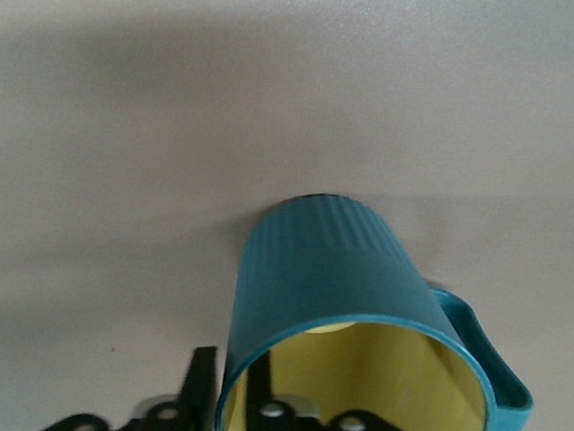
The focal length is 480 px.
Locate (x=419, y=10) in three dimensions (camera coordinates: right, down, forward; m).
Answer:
(0.049, -0.077, 0.176)

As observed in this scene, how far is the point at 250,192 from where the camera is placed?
20.2cm

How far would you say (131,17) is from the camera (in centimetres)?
17.2

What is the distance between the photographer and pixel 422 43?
0.181 m

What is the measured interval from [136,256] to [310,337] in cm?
8.8

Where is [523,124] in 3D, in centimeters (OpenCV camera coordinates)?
(9.6, -3.7, 19.6)

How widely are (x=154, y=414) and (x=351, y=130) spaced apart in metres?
0.128

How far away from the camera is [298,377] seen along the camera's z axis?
0.649 ft

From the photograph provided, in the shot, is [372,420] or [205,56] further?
[205,56]

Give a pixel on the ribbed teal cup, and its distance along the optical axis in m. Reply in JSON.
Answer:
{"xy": [340, 298], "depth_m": 0.129}

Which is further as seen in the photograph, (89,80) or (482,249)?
(482,249)

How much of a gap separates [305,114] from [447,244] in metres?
0.088

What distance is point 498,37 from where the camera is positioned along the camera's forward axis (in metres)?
0.182

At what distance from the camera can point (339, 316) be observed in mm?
122

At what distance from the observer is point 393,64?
0.603 ft

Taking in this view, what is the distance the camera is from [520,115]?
0.195m

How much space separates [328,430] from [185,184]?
0.387ft

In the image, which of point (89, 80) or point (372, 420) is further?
point (89, 80)
